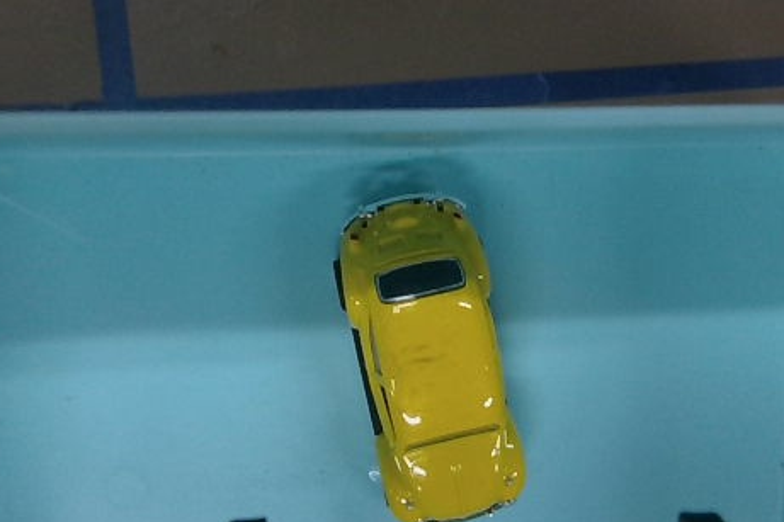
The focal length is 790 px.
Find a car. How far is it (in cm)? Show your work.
Pixel: (414, 279)
Endpoints: (395, 199), (466, 519)
Size in the image = sqrt((466 - 395)**2 + (519 - 199)**2) = 328 px
Actual size ~ 9.5 cm
Depth = focal length * actual size / size in the image = 790 * 9.5 / 328 = 22.9 cm
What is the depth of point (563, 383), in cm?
27.7
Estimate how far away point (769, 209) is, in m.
0.273
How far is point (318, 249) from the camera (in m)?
0.258
